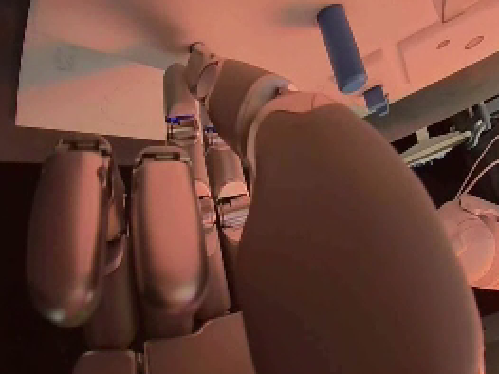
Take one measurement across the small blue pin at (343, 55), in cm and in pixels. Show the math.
Actual span ≈ 4.1 cm
Edge pixels: (327, 7), (355, 91)
Span in the image = √((355 − 327)² + (91 − 7)²) = 89 px
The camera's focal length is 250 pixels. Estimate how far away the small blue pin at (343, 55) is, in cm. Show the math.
Distance from the camera = focal length × actual span / span in the image = 250 × 4.1 / 89 = 11.5 cm
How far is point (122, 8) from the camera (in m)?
0.10
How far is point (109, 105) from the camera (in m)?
0.16
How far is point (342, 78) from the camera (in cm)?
11.9
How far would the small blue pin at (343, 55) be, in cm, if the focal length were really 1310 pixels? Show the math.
Distance from the camera = focal length × actual span / span in the image = 1310 × 4.1 / 89 = 60.3 cm
